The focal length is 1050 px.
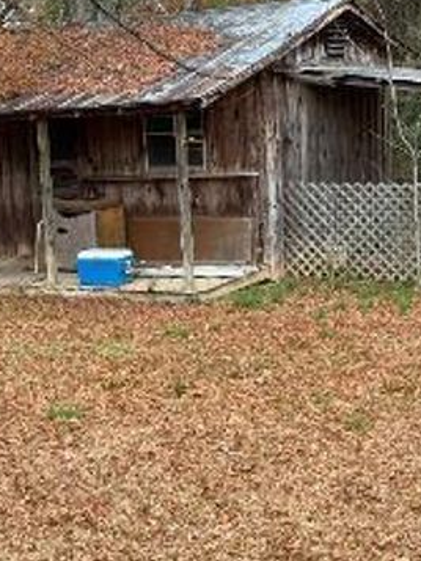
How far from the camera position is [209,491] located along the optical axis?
616cm

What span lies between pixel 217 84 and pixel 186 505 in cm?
746

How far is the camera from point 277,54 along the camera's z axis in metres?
13.6

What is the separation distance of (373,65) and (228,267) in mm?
5189

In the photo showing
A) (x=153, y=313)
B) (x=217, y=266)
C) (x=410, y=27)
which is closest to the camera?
(x=153, y=313)

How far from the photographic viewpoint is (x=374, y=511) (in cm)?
579

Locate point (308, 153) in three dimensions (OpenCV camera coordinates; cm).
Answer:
(144, -187, 1546)

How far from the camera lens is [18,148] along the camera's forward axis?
1572cm

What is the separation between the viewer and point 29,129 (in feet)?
51.0

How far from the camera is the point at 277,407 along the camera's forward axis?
7.98 meters

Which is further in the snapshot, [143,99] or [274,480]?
[143,99]

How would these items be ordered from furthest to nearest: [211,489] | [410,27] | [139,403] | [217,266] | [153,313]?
1. [410,27]
2. [217,266]
3. [153,313]
4. [139,403]
5. [211,489]

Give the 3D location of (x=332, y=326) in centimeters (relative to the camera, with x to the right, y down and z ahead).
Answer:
(127, 47, 1114)

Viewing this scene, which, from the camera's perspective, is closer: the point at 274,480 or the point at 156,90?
the point at 274,480

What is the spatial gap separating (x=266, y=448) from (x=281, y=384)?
1.76 m

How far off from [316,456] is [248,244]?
784 centimetres

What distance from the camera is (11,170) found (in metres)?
15.8

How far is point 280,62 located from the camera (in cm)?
1438

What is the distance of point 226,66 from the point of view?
13.3 metres

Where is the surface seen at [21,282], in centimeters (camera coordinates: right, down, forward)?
(-255, 2, 1408)

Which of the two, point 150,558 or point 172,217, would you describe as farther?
point 172,217

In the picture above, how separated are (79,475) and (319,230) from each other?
8.46m

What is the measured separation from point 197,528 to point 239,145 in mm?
9480
